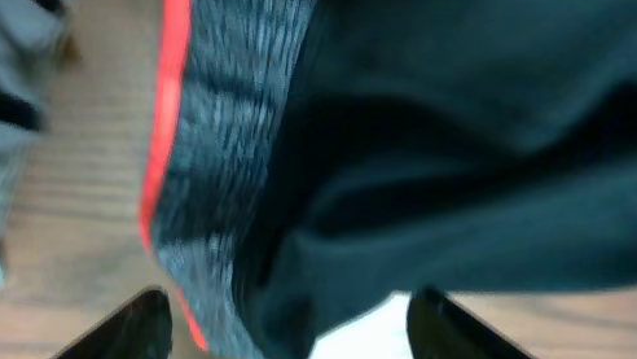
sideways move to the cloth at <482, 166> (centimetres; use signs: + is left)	-8
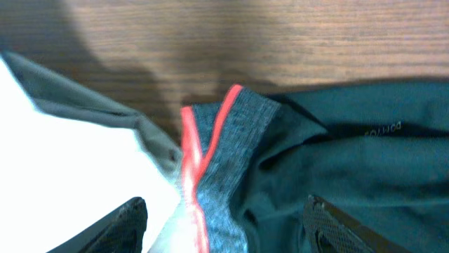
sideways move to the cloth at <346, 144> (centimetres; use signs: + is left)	-10
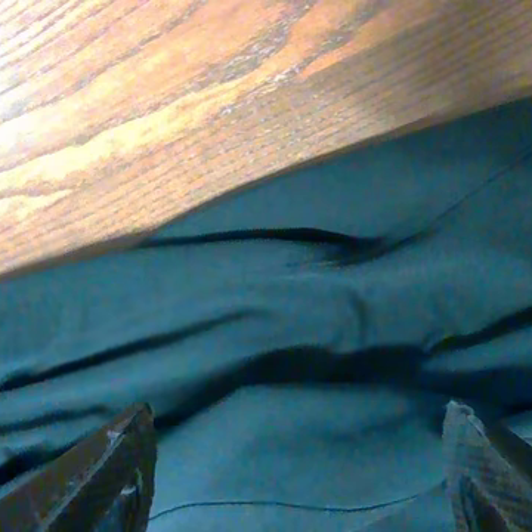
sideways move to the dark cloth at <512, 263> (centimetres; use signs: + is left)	-8
